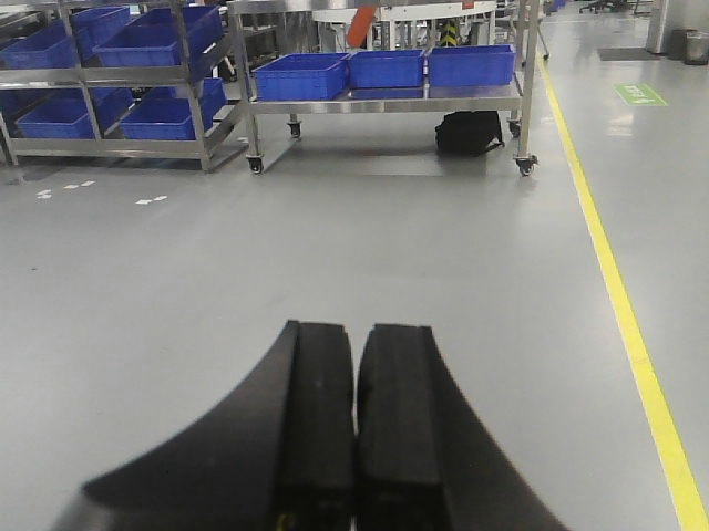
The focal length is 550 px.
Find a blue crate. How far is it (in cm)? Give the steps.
Position in the image: (459, 65)
Edges: (429, 67), (513, 64)
Apparent size = sqrt((513 - 429)**2 + (67 - 64)**2) = 84 px
True size ~ 41.5 cm
Distance from the camera = focal length * true size / apparent size = 550 * 41.5 / 84 = 271.7 cm
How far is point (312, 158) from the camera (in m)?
3.072
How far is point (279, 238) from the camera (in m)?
2.201
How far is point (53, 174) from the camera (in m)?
3.083
